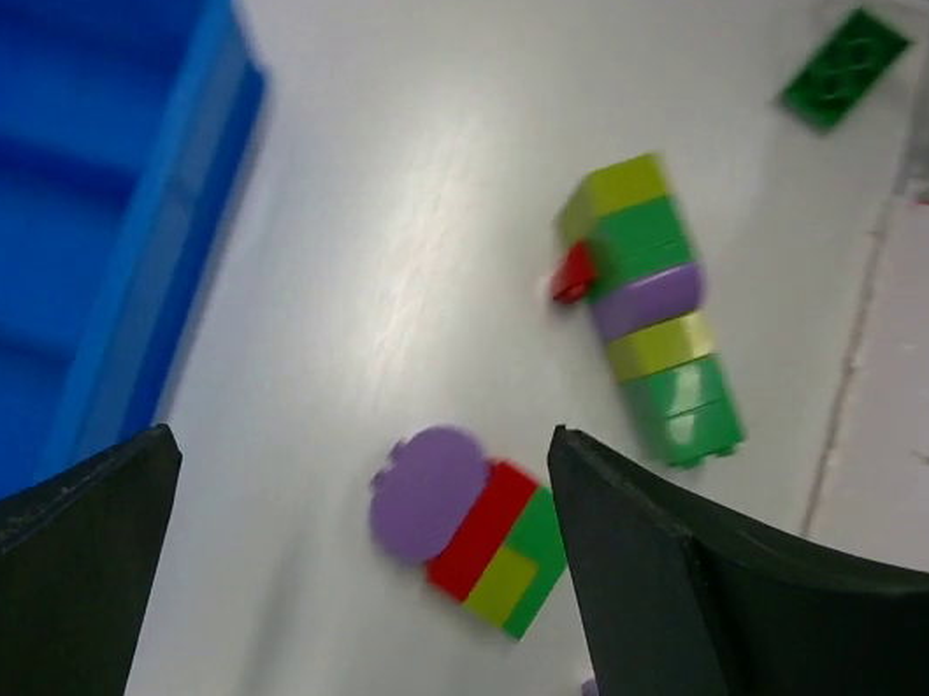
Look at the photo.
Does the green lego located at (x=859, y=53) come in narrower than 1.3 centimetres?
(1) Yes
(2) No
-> 2
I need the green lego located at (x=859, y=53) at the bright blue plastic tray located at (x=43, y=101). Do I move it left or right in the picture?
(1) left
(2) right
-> 1
